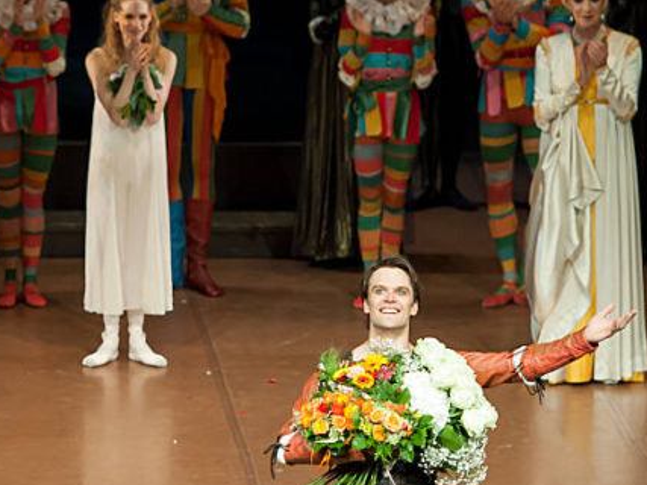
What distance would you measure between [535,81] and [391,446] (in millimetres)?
7068

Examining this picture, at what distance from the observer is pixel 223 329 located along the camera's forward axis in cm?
1754

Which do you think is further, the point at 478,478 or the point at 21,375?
the point at 21,375

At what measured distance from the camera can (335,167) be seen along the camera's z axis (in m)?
19.4

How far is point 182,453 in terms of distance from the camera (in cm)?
1455

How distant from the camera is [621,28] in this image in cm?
1941

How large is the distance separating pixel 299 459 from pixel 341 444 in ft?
1.09

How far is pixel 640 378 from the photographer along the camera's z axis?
53.1 feet

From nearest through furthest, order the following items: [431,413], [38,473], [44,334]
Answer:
[431,413] → [38,473] → [44,334]

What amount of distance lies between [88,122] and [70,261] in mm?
2741

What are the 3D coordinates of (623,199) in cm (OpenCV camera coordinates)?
(107, -15, 1603)

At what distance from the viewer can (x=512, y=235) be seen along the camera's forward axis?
18282 mm

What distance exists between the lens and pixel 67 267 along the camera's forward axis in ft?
63.9

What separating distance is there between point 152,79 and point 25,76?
1352mm

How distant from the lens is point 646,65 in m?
19.5

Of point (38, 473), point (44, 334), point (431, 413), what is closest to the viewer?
point (431, 413)

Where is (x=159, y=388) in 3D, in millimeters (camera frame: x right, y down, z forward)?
(-585, 523, 15967)

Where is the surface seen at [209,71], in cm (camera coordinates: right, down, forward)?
(-47, -70, 1840)

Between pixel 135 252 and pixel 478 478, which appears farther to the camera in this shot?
pixel 135 252

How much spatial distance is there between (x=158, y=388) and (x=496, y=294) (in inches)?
106

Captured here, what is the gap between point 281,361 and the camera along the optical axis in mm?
16653

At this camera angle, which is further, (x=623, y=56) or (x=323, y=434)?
(x=623, y=56)

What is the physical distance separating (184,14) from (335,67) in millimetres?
1240
